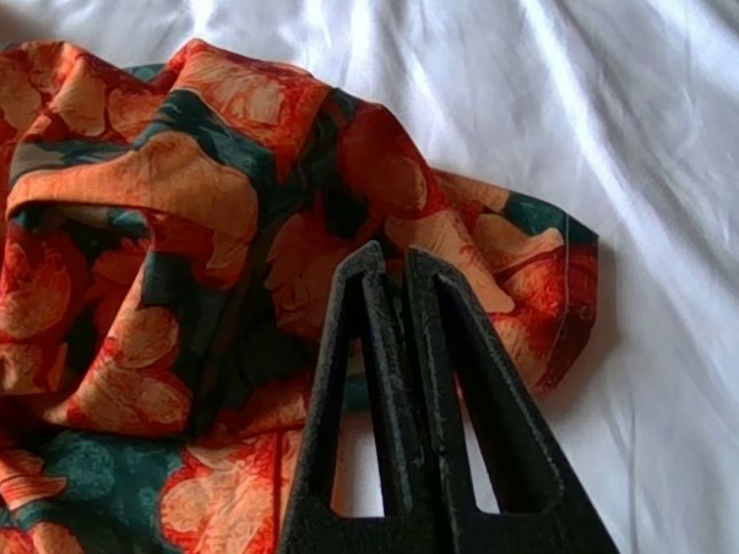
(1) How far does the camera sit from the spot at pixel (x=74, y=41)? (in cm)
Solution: ~41.3 cm
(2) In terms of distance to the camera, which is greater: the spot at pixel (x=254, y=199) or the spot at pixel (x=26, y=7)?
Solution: the spot at pixel (x=26, y=7)
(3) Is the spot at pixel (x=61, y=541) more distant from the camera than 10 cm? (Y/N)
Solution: Y
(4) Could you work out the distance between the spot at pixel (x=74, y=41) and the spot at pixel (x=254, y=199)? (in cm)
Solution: ~21.1 cm
